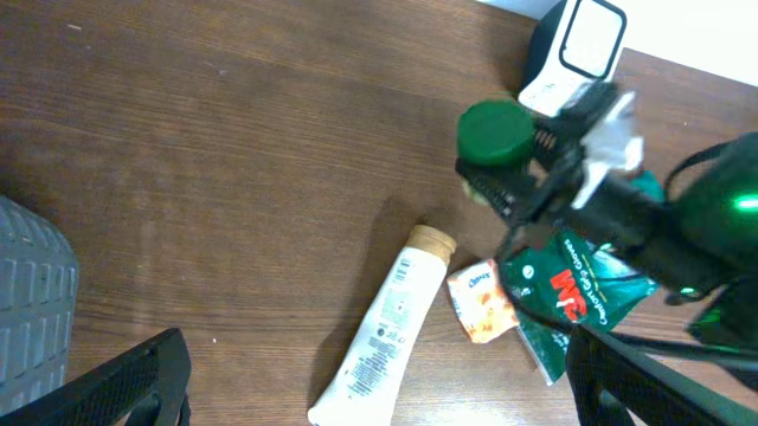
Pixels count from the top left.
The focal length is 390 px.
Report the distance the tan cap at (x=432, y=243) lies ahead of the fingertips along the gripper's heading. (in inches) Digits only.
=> 9.8
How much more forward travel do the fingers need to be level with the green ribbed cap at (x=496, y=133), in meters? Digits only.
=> 0.260
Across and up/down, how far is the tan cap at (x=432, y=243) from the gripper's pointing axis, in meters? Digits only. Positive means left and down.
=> -0.051, 0.116
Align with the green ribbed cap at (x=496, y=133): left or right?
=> right
